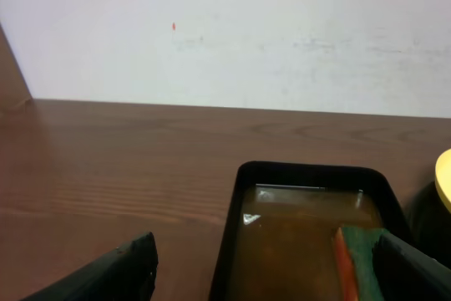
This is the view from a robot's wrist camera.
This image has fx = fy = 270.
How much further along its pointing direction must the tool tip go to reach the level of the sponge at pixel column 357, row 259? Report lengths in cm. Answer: 10.7 centimetres
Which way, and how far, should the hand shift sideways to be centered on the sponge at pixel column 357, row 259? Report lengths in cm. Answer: 8.3 centimetres to the right
